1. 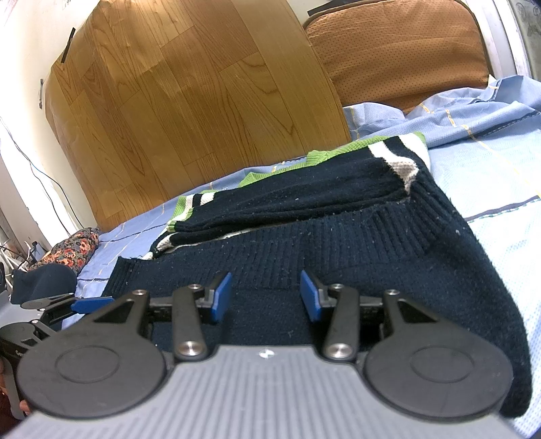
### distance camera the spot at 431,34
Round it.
approx. 25 cm

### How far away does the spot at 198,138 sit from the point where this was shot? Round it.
approx. 46 cm

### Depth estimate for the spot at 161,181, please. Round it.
approx. 55 cm

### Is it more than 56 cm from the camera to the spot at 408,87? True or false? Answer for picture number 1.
false

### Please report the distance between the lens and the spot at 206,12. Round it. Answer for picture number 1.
approx. 32 cm

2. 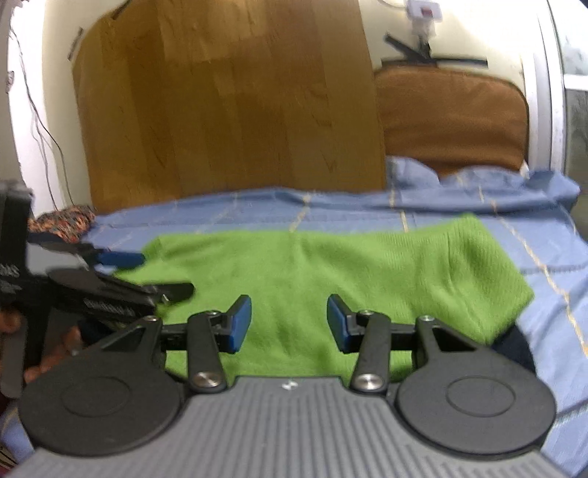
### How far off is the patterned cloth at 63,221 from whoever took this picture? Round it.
approx. 42 cm

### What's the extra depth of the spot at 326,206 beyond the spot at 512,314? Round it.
approx. 31 cm

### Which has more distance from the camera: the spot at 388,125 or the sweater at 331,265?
the spot at 388,125

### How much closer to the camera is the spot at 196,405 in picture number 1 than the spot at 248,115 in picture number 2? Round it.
42 cm

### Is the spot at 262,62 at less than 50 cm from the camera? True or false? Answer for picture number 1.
true

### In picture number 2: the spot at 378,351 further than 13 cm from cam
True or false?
false

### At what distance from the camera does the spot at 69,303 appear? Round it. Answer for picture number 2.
approx. 12 cm

